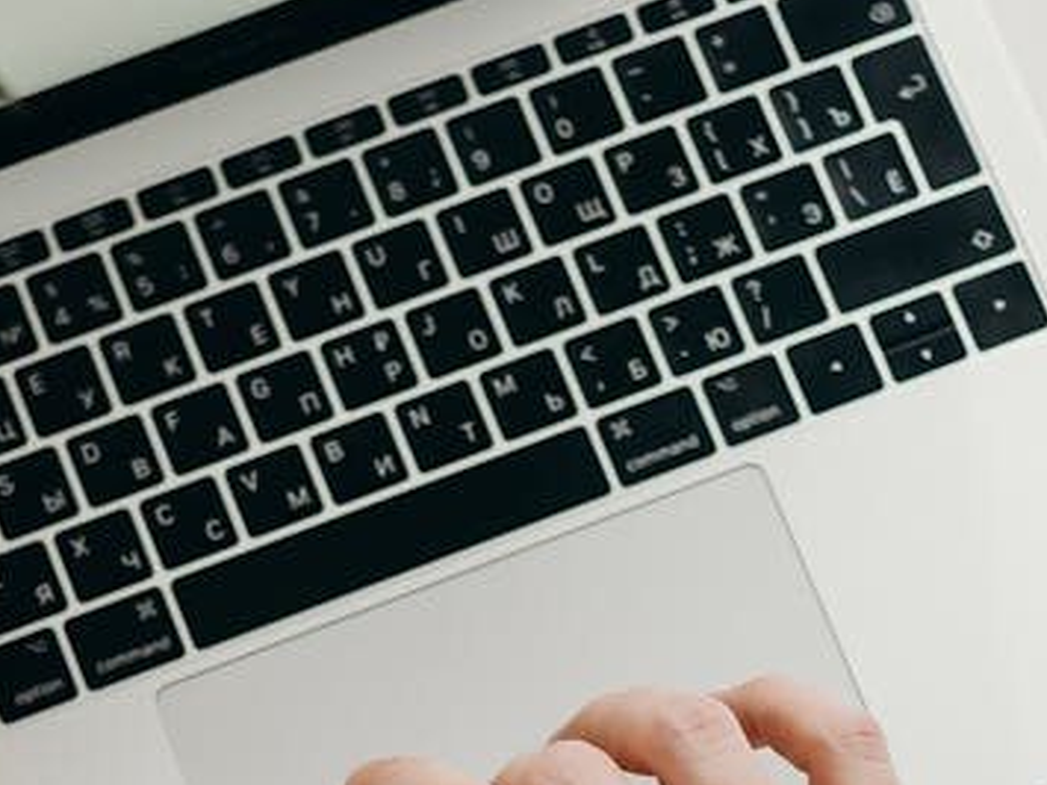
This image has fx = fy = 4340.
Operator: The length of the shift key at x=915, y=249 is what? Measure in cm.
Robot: 4.0 cm.
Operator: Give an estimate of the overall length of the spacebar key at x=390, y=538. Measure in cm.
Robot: 9.4 cm.
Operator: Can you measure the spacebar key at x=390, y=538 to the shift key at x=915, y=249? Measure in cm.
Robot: 12.9 cm.
